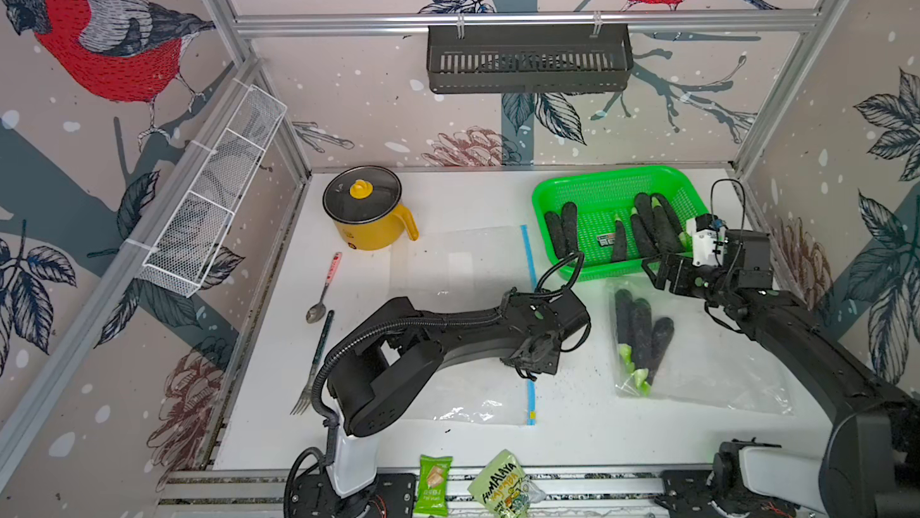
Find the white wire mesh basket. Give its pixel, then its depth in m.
(192, 231), 0.828 m
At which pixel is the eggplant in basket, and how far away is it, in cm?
(670, 233), 102.7 cm
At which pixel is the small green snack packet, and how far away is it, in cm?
(433, 498), 73.5 cm
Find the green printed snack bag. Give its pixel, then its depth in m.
(502, 484), 0.752 m
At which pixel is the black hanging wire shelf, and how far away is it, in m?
(495, 60), 1.083 m
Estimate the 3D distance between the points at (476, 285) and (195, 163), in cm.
57.6
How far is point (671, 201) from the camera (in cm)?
111.1
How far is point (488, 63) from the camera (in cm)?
107.5
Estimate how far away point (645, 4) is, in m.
0.954
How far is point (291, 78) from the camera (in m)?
1.071
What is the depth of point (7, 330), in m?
0.537
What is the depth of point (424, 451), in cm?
80.1
